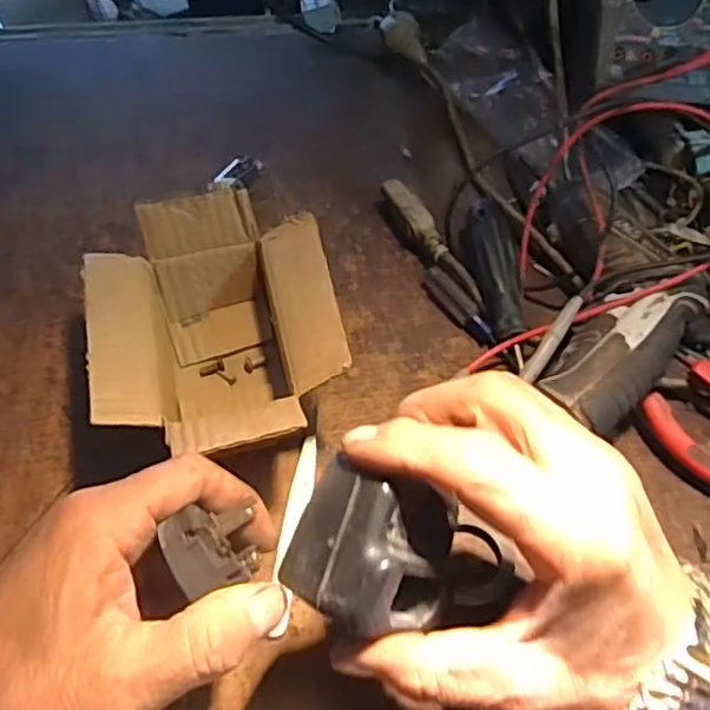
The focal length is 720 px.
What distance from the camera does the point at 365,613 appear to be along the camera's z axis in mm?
227

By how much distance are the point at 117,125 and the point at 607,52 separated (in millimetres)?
340

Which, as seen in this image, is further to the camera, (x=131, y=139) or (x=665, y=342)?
(x=131, y=139)

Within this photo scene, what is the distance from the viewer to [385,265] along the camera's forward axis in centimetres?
46.0

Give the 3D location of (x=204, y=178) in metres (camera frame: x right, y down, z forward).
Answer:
(-0.104, -0.122, 0.496)

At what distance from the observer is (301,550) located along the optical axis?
0.245 meters

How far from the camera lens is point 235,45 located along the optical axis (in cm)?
59.2

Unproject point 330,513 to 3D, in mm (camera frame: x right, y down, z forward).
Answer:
(-8, 53, 242)

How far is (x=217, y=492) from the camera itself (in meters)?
0.276

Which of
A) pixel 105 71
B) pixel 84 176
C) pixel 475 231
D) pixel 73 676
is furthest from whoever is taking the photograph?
pixel 105 71

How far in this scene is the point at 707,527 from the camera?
1.211 ft

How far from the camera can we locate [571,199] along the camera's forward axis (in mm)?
444

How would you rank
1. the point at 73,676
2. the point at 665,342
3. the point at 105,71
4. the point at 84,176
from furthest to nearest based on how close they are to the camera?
the point at 105,71, the point at 84,176, the point at 665,342, the point at 73,676

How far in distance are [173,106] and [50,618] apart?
0.405 meters

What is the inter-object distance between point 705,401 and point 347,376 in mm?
203

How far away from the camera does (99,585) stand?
238 millimetres

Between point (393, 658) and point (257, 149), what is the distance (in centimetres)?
37.8

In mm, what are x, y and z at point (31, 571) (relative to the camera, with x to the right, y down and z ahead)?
(-108, 72, 240)

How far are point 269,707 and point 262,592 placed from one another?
9.7 cm

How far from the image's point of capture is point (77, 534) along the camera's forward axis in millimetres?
242

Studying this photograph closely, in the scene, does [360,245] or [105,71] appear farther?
[105,71]

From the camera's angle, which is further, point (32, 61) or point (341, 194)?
point (32, 61)

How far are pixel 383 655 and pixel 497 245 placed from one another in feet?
0.865
